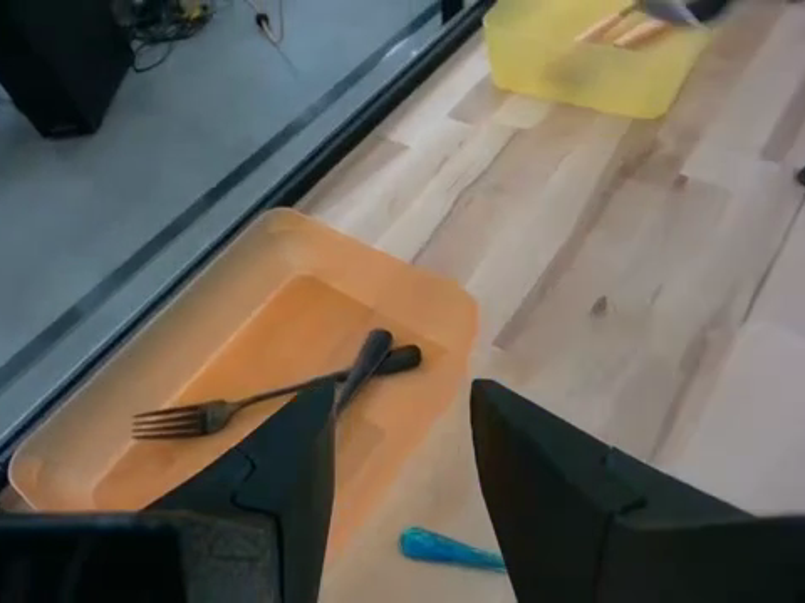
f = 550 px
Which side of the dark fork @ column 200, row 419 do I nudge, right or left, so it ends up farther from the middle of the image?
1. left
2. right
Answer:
2.
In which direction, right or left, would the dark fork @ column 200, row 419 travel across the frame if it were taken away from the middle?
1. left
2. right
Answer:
1.
